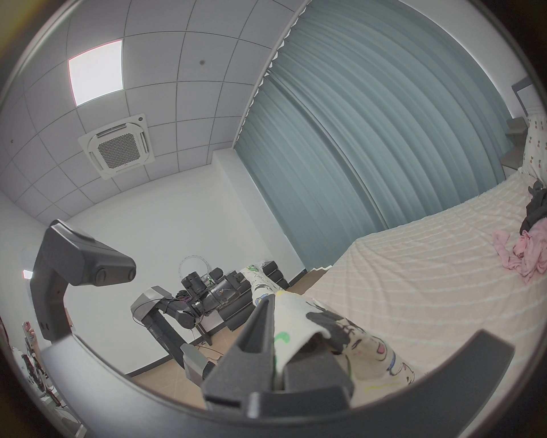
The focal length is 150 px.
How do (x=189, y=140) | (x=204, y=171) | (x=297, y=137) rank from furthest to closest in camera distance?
(x=204, y=171) > (x=189, y=140) > (x=297, y=137)

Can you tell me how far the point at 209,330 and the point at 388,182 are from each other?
3074 millimetres

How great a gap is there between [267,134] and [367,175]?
1.566 meters

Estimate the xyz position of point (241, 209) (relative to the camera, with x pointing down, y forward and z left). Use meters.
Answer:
(-0.178, 2.620, 0.568)

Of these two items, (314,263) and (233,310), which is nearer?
(233,310)

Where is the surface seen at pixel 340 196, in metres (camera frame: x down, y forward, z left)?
(-0.262, 1.605, -0.782)

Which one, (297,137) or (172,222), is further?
(172,222)

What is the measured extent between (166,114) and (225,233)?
81.72 inches

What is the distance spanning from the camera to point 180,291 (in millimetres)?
1871

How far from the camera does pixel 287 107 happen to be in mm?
1615

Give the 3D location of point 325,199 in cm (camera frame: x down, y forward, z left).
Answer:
(-24.9, 178.4, -65.6)

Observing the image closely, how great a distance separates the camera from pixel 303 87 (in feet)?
4.378

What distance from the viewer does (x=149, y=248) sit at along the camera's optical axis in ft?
6.433

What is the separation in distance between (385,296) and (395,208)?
1.045 m

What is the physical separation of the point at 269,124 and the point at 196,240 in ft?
7.203

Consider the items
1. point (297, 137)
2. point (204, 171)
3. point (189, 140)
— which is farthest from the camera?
point (204, 171)

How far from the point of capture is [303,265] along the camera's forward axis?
2.638 metres

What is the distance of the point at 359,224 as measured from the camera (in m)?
1.544

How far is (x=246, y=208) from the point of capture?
2578 millimetres

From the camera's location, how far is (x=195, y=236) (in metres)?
2.343

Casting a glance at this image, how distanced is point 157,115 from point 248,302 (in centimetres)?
288.5

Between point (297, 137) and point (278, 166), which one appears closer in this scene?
point (297, 137)

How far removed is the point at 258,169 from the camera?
8.492ft
